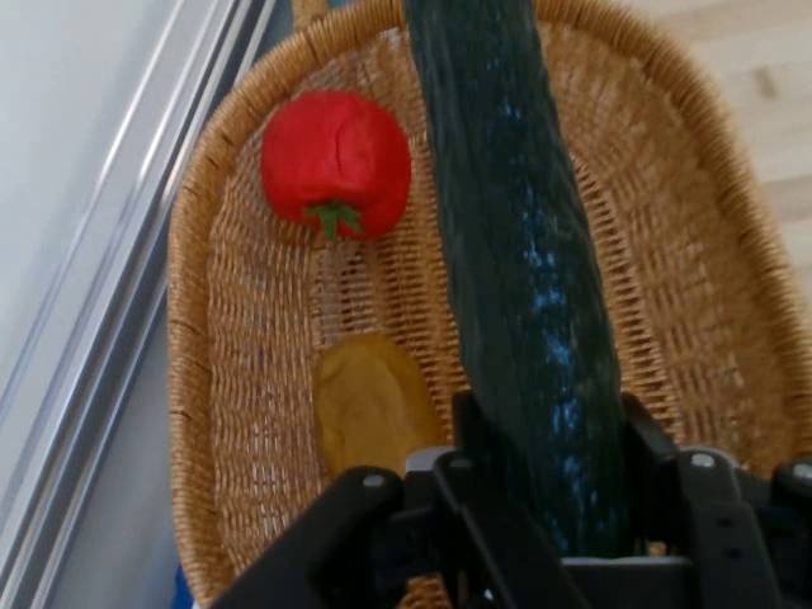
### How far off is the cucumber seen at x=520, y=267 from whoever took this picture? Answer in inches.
The camera is 6.1 in from the cucumber seen at x=520, y=267.

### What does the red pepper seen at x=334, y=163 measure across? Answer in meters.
I'd say 0.074 m.

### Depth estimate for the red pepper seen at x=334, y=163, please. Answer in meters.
0.362 m or so.

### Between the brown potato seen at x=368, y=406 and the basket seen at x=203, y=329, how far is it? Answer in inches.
Roughly 3.7 in in a straight line.

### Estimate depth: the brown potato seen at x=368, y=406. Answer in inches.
12.6 in.

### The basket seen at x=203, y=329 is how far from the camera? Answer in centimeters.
35.9 cm, roughly.

